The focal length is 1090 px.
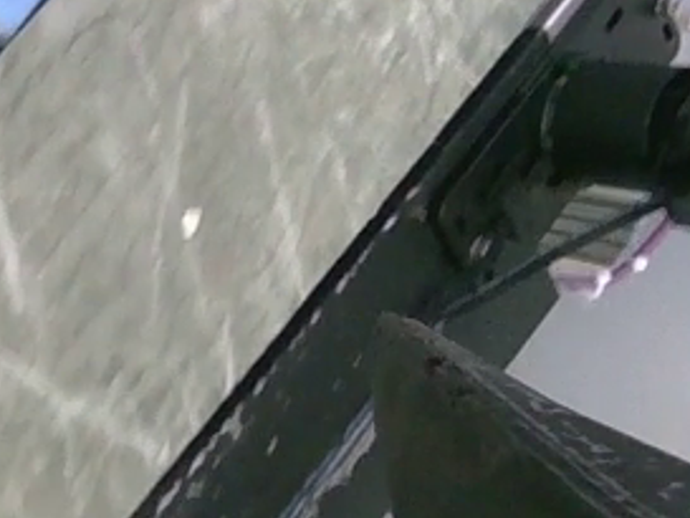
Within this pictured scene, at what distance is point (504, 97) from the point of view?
0.558 m

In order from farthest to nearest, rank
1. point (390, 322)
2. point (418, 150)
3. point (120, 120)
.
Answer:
point (418, 150) → point (120, 120) → point (390, 322)

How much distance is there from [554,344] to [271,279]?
214 millimetres

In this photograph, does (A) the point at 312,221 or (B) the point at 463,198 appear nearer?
(A) the point at 312,221

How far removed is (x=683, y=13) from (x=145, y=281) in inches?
14.89

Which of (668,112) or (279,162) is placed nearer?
(279,162)

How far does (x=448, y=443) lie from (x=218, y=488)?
363 mm

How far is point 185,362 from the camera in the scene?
0.448m

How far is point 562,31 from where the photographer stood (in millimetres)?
577

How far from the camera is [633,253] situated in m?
0.659

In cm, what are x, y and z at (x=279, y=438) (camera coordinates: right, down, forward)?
(-3.1, 7.9, 49.3)

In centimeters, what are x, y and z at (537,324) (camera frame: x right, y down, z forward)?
(9.7, 3.4, 61.3)

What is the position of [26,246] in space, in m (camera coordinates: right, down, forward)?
(-0.115, -0.004, 0.383)

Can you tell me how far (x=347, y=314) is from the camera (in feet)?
1.673

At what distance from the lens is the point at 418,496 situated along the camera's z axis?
5.29 inches

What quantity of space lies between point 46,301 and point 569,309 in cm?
33.1

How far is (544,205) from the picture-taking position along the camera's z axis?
582mm

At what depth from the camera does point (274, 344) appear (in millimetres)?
490

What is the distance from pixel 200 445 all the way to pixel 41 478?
79 millimetres

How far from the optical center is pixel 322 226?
48.9cm

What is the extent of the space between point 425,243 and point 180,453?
15.8 cm

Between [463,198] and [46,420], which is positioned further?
[463,198]

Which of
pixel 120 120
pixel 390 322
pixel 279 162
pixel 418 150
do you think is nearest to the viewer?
pixel 390 322
